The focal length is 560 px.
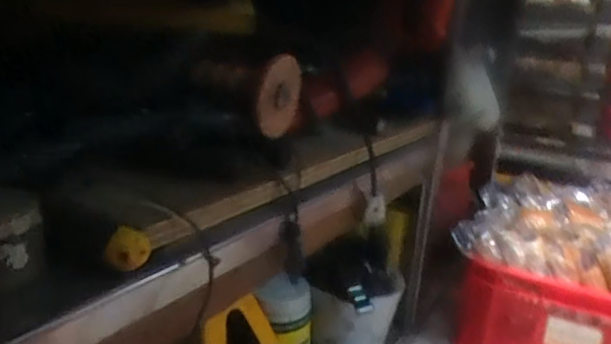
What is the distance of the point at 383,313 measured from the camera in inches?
33.89

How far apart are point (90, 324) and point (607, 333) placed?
77.3 centimetres

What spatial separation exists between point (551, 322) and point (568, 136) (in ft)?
3.191

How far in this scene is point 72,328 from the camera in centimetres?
30.9

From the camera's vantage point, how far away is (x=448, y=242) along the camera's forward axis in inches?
47.15

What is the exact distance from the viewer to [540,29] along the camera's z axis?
5.394ft

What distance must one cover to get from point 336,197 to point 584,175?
136.7 cm

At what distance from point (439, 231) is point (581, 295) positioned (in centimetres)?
40.1

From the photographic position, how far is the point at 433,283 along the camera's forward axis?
1.056 m

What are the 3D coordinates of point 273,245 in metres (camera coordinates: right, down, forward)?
(-0.028, 0.063, 0.476)

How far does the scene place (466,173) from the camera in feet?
4.091

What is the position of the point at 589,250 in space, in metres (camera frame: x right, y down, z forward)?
(0.432, 0.119, 0.845)

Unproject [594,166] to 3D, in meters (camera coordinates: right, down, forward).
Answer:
(0.871, -0.015, 1.676)

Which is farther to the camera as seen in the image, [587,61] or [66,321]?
[587,61]

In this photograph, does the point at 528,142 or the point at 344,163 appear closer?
the point at 344,163

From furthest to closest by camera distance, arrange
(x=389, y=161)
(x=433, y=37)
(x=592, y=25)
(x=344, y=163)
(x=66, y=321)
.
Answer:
(x=592, y=25)
(x=433, y=37)
(x=389, y=161)
(x=344, y=163)
(x=66, y=321)

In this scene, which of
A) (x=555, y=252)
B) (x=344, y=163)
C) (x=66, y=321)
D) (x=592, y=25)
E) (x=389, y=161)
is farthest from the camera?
(x=592, y=25)

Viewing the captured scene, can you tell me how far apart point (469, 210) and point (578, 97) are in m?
0.651

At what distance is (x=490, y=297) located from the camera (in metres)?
0.874

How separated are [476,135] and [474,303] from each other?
0.458 metres

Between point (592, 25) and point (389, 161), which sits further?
point (592, 25)

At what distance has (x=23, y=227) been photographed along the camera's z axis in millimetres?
318

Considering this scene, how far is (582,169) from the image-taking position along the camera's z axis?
1.685 meters
